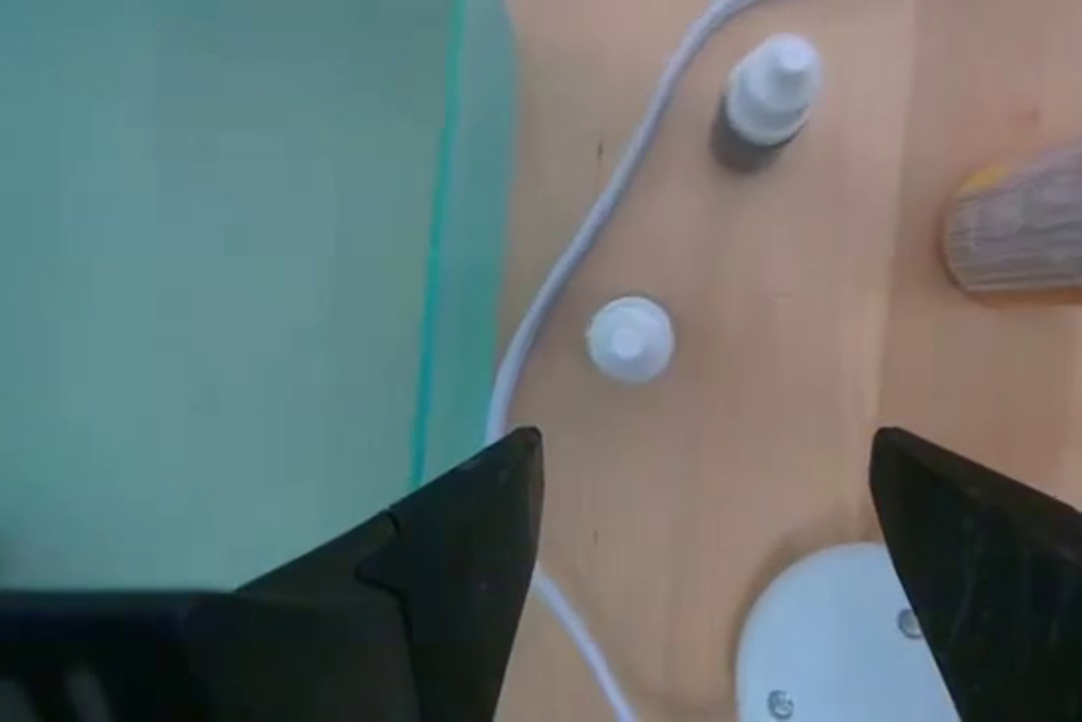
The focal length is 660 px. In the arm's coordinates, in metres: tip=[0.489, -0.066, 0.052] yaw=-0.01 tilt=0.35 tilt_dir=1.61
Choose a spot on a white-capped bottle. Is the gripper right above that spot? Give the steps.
White-capped bottle: at (630, 335)
Where the gripper would land: (682, 432)
Gap right in the picture ≈ -0.012 m
Gap up in the picture ≈ 0.023 m
Picture right, in the arm's axes = (cos(yaw), sin(yaw)) = (cos(-0.01), sin(-0.01)) = (1.000, -0.010)
Picture up, in the arm's axes = (-sin(yaw), cos(yaw)) = (0.010, 1.000)
Move = gap right × picture right + gap up × picture up = -0.012 × (1.000, -0.010) + 0.023 × (0.010, 1.000) = (-0.012, 0.023) m
Target = tip + move = (0.489, -0.066) + (-0.012, 0.023) = (0.477, -0.043) m
Length of the move = √((-0.012)² + 0.023²) = 0.026 m
Lined up (within 0.02 m)? 0.026 ≥ 0.02, so no
